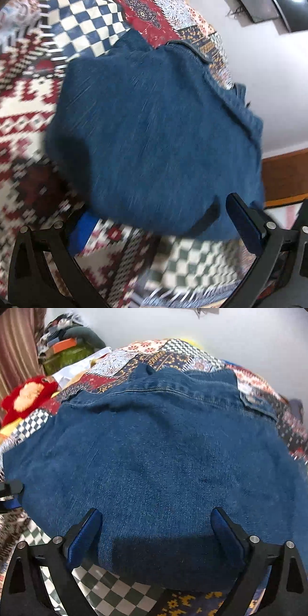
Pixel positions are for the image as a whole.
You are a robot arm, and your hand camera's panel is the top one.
Q1. Could you check if the surface at (243, 98) is closer to the camera than 5 in?
a: Yes
b: No
A1. b

Q2. Not the pixel distance, the real one: how far is the surface at (203, 49) from the surface at (221, 267)?
a: 7 in
b: 35 in
c: 12 in
d: 20 in
A2. d

Q3. which one is more distant the surface at (59, 66) or the surface at (288, 160)
a: the surface at (288, 160)
b: the surface at (59, 66)
A3. a

Q4. Report the depth value at the surface at (109, 259).
a: 3 in
b: 4 in
A4. b

Q5. Give an estimate of the distance between the surface at (59, 66) and the surface at (213, 94).
a: 4 in
b: 7 in
A5. b

Q6. How much distance separates the camera from the surface at (203, 49)?
a: 13 in
b: 34 in
c: 21 in
A6. a

Q7. Determine the distance from the surface at (288, 160) to the surface at (109, 259).
a: 57 in
b: 165 in
c: 97 in
A7. c

